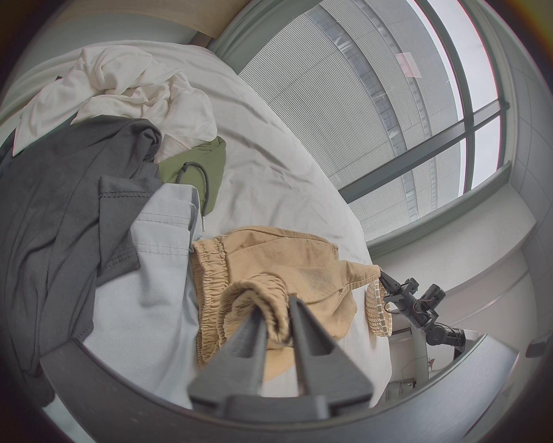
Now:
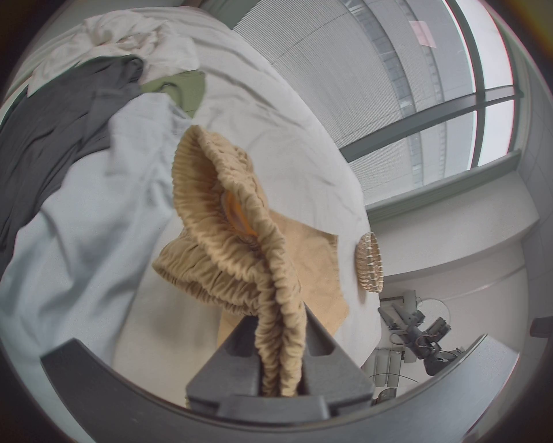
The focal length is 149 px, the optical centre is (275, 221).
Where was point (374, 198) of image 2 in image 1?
[373, 234]
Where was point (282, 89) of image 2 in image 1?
[287, 142]
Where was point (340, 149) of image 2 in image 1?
[339, 190]
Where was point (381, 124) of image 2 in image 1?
[377, 164]
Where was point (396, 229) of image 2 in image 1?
[397, 262]
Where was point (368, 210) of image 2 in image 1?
[369, 247]
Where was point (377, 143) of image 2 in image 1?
[374, 183]
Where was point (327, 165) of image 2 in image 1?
[332, 216]
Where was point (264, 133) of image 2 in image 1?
[281, 201]
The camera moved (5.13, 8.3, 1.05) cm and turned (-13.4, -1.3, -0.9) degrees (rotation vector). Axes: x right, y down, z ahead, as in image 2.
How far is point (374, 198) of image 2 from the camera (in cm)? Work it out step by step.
In image 1: (373, 234)
Lens distortion: too large to triangulate
Depth ≈ 165.8 cm
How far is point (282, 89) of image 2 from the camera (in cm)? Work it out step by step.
In image 1: (287, 142)
Lens distortion: too large to triangulate
Depth ≈ 56.1 cm
